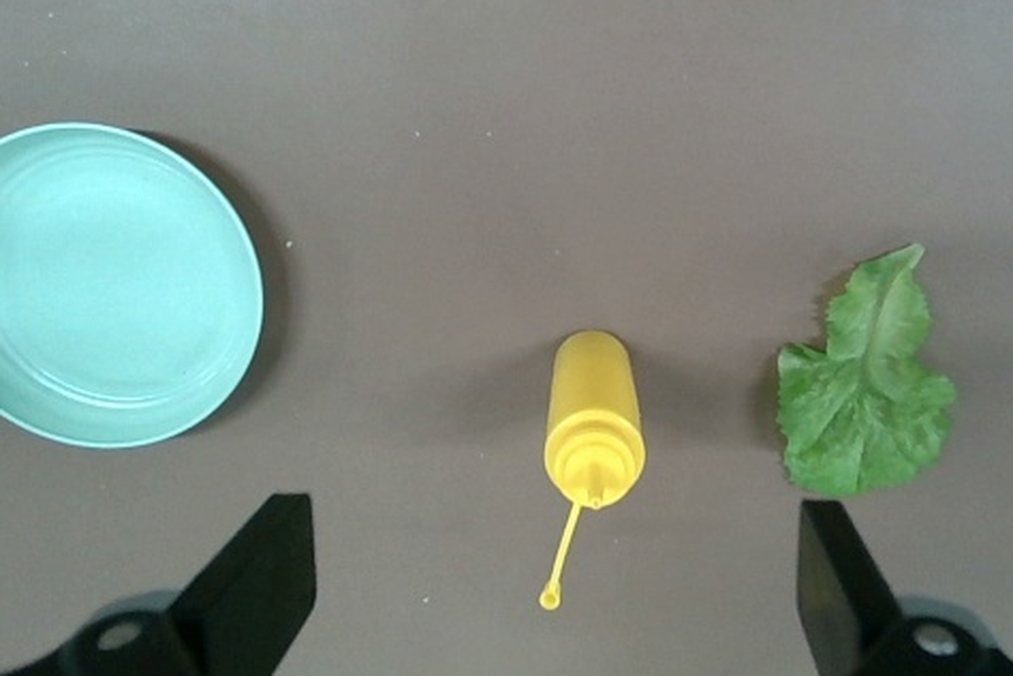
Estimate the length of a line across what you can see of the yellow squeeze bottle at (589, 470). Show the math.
Real size ≈ 4.3 cm
Edges: (549, 469), (641, 473)
Apparent size = √((641 - 549)² + (473 - 469)²) = 92 px
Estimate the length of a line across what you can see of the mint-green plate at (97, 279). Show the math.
Real size ≈ 19.7 cm
Edges: (96, 125), (96, 446)
Apparent size = 446 - 125 = 321 px
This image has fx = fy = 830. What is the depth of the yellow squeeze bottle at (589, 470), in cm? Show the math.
Depth = focal length × real size / apparent size = 830 × 4.3 / 92 = 38.8 cm
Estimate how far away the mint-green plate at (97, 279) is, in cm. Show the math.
Depth = focal length × real size / apparent size = 830 × 19.7 / 321 = 50.9 cm
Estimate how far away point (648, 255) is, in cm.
51.9
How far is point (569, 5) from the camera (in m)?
0.490
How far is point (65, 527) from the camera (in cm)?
53.7
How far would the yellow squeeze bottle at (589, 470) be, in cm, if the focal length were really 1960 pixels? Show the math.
Depth = focal length × real size / apparent size = 1960 × 4.3 / 92 = 91.6 cm
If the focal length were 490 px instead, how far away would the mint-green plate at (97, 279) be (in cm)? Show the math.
Depth = focal length × real size / apparent size = 490 × 19.7 / 321 = 30.1 cm
